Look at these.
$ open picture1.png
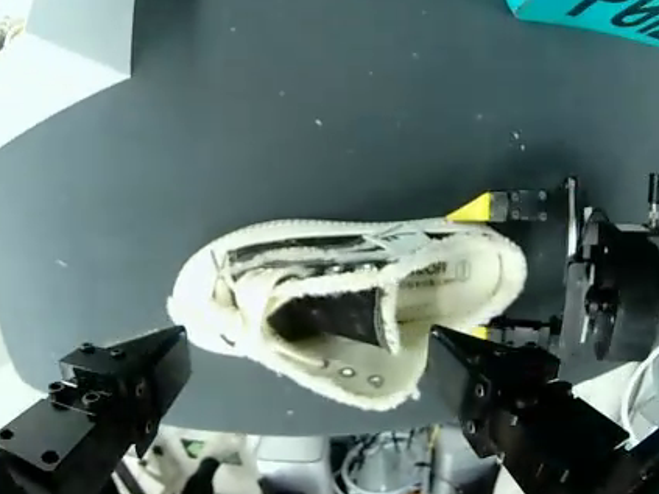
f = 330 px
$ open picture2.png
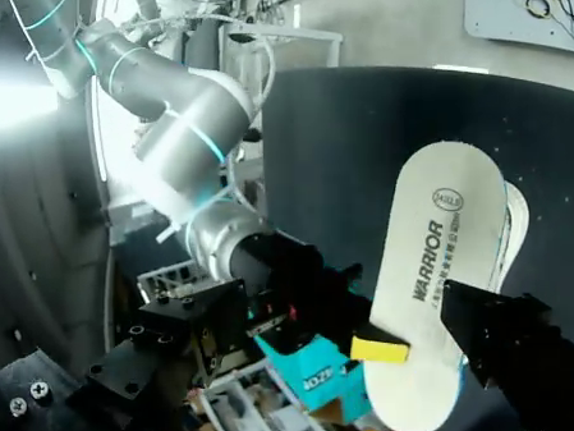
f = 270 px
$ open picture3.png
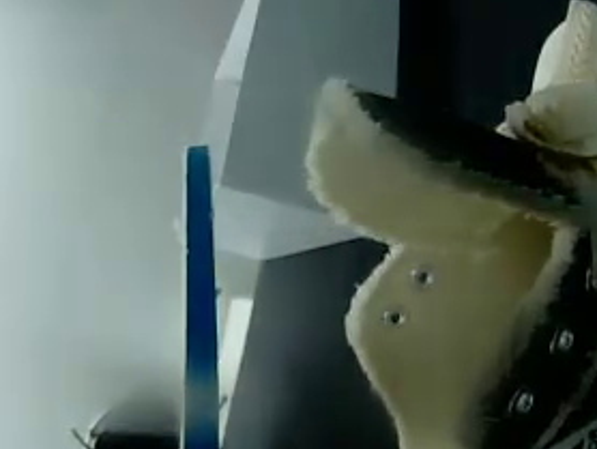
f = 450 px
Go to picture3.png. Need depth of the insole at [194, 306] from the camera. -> Roughly 11.5 centimetres from the viewpoint.
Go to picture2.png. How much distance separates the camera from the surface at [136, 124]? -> The depth is 408.2 centimetres.
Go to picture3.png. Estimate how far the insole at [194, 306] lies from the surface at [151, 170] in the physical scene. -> They're about 151.6 centimetres apart.
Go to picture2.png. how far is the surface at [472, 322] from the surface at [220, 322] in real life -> That's roughly 8.7 centimetres.
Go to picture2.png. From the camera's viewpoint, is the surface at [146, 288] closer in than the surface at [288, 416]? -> No
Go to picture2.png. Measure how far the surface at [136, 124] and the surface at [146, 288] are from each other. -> ~273.7 centimetres
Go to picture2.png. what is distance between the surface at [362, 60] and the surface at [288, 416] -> roughly 250.4 centimetres
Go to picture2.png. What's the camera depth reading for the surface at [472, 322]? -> Estimated at 6.9 centimetres.
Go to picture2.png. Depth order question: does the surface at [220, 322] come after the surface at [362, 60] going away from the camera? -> No
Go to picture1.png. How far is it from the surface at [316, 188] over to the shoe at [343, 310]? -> I get 10.6 centimetres.
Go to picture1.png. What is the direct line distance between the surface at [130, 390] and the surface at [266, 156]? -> 21.9 centimetres or so.
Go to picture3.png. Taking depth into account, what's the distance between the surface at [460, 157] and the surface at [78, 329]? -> Around 154.2 centimetres, point to point.
